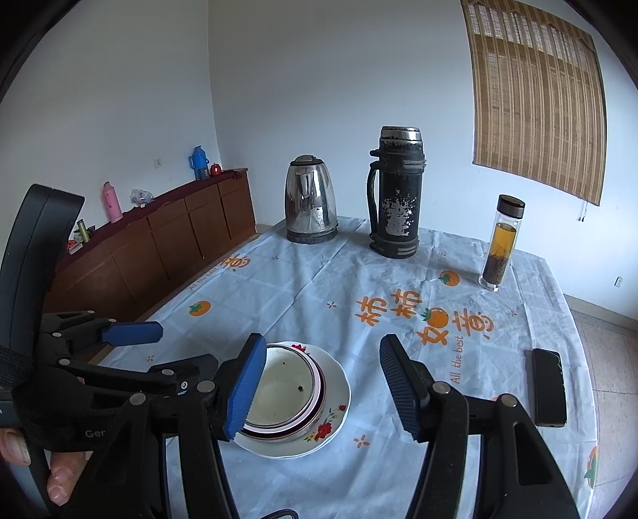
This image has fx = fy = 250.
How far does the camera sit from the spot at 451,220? 1.69 m or so.
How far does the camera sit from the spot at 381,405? 0.30 m or so.
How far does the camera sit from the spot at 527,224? 1.34 m or so.
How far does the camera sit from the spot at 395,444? 0.25 m or so.
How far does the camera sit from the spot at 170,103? 1.70 m or so.
